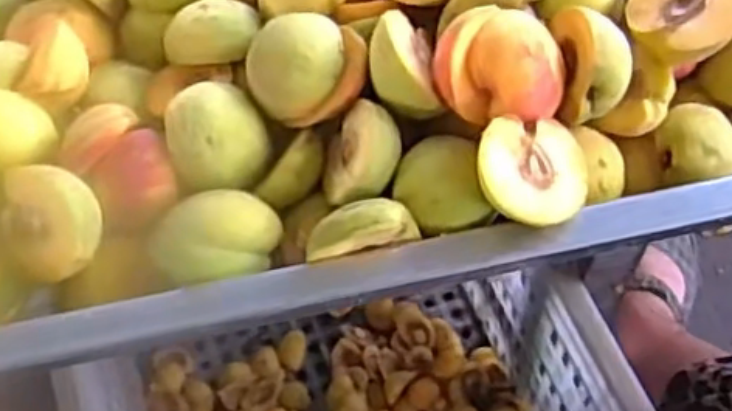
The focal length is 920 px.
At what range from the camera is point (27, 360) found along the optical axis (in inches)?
18.02

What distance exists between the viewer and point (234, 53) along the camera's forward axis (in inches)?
20.78

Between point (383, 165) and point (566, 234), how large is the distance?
10.1cm

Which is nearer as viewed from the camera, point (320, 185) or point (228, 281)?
point (228, 281)

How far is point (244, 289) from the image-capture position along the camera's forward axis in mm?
462

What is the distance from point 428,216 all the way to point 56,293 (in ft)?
0.655

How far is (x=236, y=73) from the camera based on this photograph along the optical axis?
53.3 centimetres

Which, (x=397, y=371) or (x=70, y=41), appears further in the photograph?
(x=397, y=371)

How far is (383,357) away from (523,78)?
0.475m

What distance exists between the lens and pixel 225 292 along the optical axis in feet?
1.517

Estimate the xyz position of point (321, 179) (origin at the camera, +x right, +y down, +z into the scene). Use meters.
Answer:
(-0.024, -0.015, 0.512)

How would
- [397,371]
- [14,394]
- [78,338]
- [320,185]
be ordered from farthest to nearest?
1. [397,371]
2. [14,394]
3. [320,185]
4. [78,338]

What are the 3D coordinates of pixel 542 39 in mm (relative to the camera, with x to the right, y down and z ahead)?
(91, -86, 468)

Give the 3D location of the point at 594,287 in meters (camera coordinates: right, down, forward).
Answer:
(0.160, 0.058, 0.639)

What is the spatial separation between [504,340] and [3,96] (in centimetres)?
51.9

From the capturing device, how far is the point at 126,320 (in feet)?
1.504

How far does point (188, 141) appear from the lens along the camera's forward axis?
48.7cm

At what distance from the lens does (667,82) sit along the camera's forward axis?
500 millimetres

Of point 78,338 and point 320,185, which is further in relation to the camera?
point 320,185

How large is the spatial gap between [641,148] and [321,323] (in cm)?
49.4

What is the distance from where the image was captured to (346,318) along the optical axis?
3.020 feet

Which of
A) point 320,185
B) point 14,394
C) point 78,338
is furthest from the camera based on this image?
point 14,394

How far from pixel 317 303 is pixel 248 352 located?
0.477 metres
